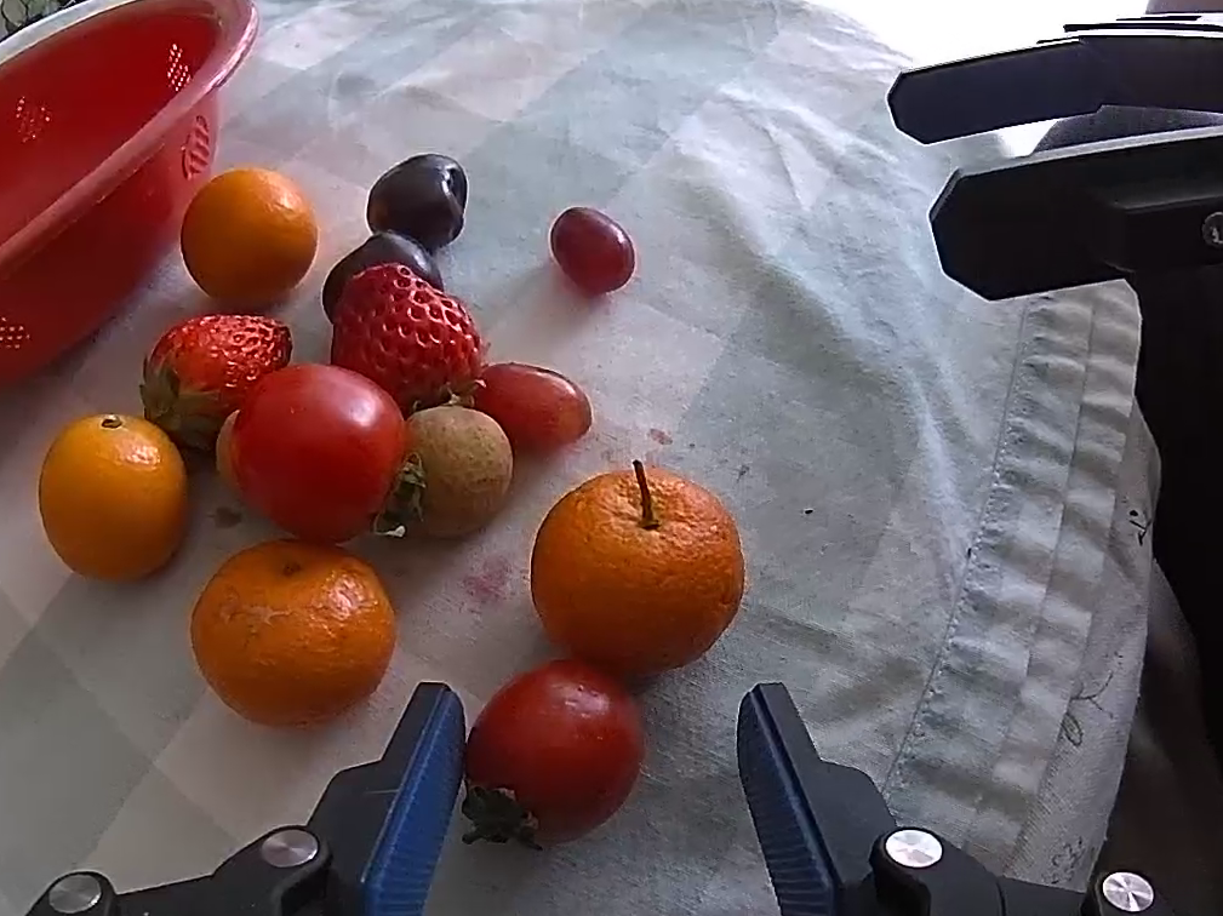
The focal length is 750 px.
Teleop here, how wide is the small tomato at [556, 751] so I can set the jaws? Use centimeters. A rough figure will do. Don't use digits.
Three centimetres
Kindly provide the distance between the stemmed orange at [638, 572] and the red colander bowl at [17, 212]. Use centimeters. A rough figure will do. Don't use digits.
Twenty-nine centimetres
Guess how far the stemmed orange at [638, 572] is from the lens. Use centimeters. A rough figure will do. Don't use digits.
Twelve centimetres
